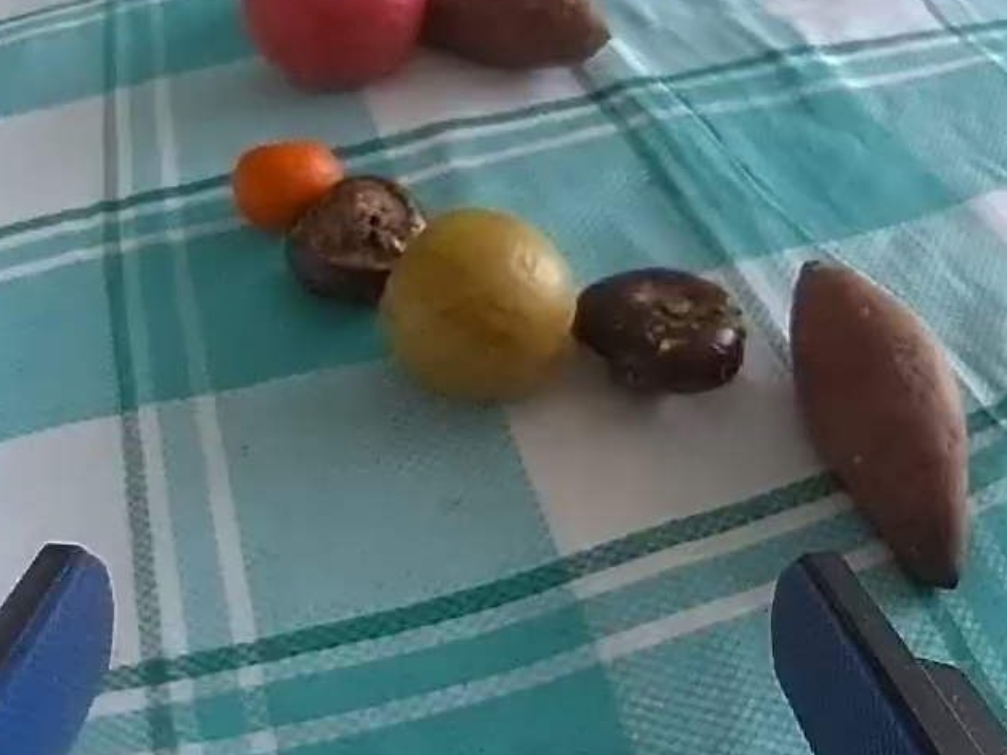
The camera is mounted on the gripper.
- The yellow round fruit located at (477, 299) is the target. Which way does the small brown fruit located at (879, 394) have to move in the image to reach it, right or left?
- Left
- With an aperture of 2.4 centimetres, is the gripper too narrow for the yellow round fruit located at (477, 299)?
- Yes
